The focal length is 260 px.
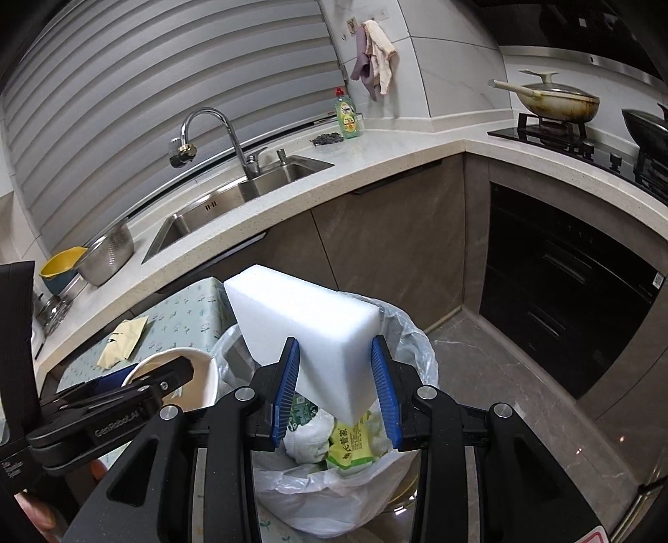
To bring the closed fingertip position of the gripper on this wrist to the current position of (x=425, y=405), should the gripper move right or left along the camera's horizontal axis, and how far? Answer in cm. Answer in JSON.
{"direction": "right", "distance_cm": 2.7}

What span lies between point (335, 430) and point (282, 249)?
1.322 feet

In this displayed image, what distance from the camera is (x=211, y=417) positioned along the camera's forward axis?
0.232 feet

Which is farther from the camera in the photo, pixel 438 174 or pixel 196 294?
pixel 438 174

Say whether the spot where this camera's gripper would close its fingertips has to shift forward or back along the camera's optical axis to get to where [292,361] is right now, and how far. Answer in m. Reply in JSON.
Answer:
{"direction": "back", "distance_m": 0.024}

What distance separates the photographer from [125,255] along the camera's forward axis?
61.0cm

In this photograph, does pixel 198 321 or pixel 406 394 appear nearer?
pixel 406 394

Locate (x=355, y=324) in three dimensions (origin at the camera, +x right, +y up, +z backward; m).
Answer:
(0.008, -0.019, -0.110)

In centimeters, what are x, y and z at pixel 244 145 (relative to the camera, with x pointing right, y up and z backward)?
(-38.2, 57.0, -93.5)

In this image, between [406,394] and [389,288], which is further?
[389,288]

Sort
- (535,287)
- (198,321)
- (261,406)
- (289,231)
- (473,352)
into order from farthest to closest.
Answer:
(473,352)
(535,287)
(289,231)
(198,321)
(261,406)

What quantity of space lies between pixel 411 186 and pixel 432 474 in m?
0.69

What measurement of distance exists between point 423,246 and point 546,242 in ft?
1.28

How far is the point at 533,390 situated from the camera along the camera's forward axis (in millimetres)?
721

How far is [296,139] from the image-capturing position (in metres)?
0.97

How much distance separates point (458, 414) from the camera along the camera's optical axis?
6.5cm

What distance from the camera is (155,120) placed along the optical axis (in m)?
0.70

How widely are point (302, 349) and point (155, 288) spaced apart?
52.0 cm

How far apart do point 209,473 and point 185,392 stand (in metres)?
0.16

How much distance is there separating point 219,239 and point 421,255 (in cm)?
59.5

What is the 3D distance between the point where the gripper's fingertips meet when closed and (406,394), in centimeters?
5.3

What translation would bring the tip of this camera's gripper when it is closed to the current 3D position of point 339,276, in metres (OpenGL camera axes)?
(0.009, 0.049, -0.566)

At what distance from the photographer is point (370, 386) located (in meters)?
0.13

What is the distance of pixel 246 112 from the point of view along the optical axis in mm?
865

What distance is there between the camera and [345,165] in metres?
0.61

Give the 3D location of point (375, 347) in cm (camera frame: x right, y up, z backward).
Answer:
(1.8, -2.9, -11.2)

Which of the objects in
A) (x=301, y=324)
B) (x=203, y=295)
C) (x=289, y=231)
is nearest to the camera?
(x=301, y=324)
